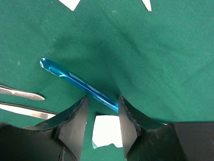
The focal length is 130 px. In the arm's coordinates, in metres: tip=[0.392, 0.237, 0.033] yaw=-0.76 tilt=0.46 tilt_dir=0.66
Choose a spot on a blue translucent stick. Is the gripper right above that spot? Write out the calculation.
Blue translucent stick: pixel (77, 82)
Where the gripper would land: (103, 98)
Gap right in the image ~ -0.026 m
Gap up in the image ~ 0.022 m
Image right, in the arm's axes = (cos(yaw), sin(yaw)) = (cos(-0.76), sin(-0.76)) = (0.725, -0.689)
Image up, in the arm's axes = (-sin(yaw), cos(yaw)) = (0.689, 0.725)
Move = gap right * image right + gap up * image up = -0.026 * (0.725, -0.689) + 0.022 * (0.689, 0.725) = (-0.004, 0.034) m
Goal = tip + move = (0.392, 0.237) + (-0.004, 0.034) = (0.388, 0.271) m
Distance to move = sqrt((-0.004)**2 + 0.034**2) = 0.034 m
Lined up (within 0.02 m)? 0.034 >= 0.02, so no
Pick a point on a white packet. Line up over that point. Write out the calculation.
White packet: pixel (105, 131)
Where the gripper would land: (103, 98)
Gap right in the image ~ 0.002 m
Gap up in the image ~ -0.051 m
Image right, in the arm's axes = (cos(yaw), sin(yaw)) = (cos(-0.76), sin(-0.76)) = (0.725, -0.689)
Image up, in the arm's axes = (-sin(yaw), cos(yaw)) = (0.689, 0.725)
Move = gap right * image right + gap up * image up = 0.002 * (0.725, -0.689) + (-0.051) * (0.689, 0.725) = (-0.034, -0.038) m
Goal = tip + move = (0.392, 0.237) + (-0.034, -0.038) = (0.358, 0.199) m
Distance to move = sqrt((-0.034)**2 + (-0.038)**2) = 0.051 m
Lined up to begin with (within 0.02 m)? 0.051 >= 0.02, so no
